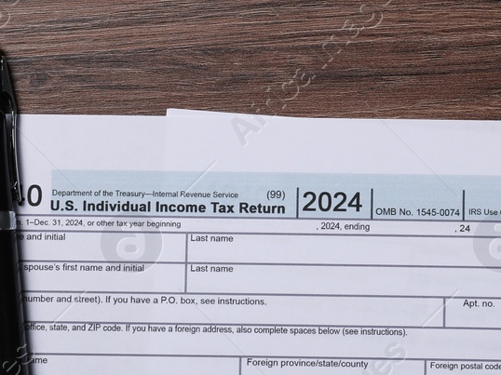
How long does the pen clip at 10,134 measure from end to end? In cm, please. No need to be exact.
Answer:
4
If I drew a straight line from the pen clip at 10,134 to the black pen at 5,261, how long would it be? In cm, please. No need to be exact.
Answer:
4
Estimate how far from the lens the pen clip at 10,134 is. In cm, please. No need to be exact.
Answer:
29
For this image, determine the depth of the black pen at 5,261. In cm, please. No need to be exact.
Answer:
29
